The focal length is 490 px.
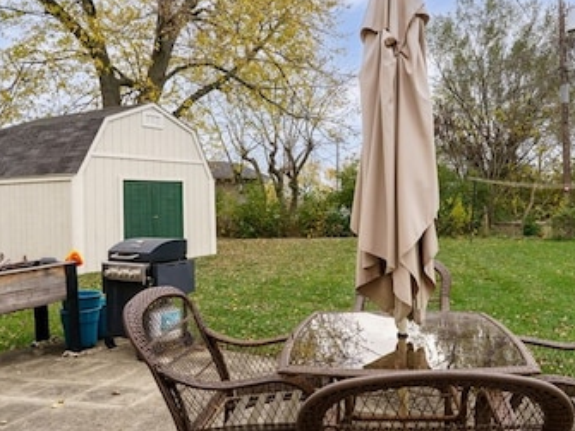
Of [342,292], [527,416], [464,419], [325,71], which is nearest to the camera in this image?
[527,416]

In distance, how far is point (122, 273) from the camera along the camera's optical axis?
4802mm

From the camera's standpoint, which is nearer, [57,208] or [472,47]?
[57,208]

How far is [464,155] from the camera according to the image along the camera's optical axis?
57.1 ft

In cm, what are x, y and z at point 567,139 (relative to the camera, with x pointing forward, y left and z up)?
(1348, -832, 224)

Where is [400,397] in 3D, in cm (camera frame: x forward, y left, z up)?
(214, -50, -79)

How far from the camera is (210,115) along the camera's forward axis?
64.8 ft

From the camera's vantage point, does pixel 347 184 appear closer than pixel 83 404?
No

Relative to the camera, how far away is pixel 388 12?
2098 mm

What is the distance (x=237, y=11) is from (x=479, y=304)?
978cm

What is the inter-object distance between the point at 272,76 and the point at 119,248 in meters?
9.58

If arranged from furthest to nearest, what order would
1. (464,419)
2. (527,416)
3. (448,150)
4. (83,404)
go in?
(448,150) → (83,404) → (464,419) → (527,416)

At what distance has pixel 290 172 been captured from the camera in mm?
21128

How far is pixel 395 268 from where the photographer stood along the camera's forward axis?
2.05m

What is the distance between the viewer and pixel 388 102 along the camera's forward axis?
2030 mm

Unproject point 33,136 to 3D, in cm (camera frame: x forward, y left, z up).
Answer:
(1152, 529, 171)

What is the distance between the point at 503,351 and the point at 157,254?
3.39 m

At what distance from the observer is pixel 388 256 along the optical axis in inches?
80.1

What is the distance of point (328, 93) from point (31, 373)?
13.8m

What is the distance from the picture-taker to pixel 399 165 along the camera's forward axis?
79.1 inches

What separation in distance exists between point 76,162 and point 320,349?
8743 millimetres

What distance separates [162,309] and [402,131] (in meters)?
1.57

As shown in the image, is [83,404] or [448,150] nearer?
[83,404]
